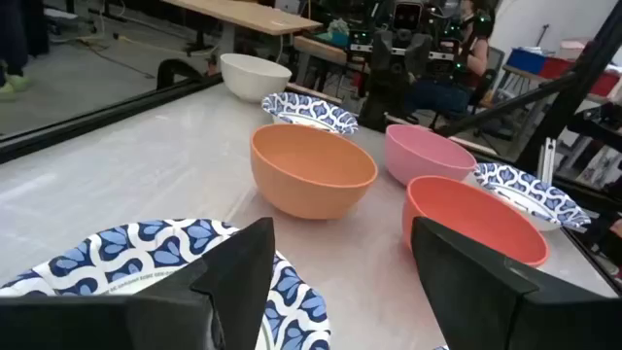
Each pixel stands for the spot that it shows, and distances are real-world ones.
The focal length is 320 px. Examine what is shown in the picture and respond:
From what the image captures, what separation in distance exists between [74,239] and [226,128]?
304mm

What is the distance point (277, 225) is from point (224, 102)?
0.376 m

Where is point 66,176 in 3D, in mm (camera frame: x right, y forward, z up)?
(-259, 325, 2)

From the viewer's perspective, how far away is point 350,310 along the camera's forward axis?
28.0cm

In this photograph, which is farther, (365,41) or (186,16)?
(186,16)

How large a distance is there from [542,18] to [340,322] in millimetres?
3464

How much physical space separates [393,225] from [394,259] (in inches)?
2.67

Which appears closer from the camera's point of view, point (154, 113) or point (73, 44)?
point (154, 113)

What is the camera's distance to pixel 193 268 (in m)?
0.070

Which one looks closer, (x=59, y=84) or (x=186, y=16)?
(x=59, y=84)

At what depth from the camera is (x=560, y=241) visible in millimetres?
493

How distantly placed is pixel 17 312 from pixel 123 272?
0.228m

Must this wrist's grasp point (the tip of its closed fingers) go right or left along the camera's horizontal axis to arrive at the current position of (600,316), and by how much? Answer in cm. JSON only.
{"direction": "right", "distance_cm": 3.0}

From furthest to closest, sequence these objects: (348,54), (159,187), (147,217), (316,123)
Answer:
(316,123) → (348,54) → (159,187) → (147,217)

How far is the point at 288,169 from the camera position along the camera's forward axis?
1.422 ft

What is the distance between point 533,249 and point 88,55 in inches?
145.61

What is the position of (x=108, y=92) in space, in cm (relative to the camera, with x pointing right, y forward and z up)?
(-157.5, 238.6, 65.4)

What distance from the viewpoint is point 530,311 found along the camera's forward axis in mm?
56

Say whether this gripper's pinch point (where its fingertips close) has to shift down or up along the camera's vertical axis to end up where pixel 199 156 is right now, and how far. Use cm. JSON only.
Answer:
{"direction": "up", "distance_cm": 5.0}

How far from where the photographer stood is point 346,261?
0.333m

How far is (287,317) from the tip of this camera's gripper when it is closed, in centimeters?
14.4

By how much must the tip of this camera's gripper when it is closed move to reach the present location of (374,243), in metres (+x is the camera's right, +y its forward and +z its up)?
(0.062, 0.264, -0.058)

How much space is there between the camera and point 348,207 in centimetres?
35.6

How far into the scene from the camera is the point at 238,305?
0.236 feet

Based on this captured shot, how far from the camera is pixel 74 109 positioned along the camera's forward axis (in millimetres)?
2038

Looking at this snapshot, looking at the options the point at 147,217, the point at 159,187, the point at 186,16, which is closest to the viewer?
the point at 147,217

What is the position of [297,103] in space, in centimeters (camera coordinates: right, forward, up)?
(-3.5, 67.2, 15.9)
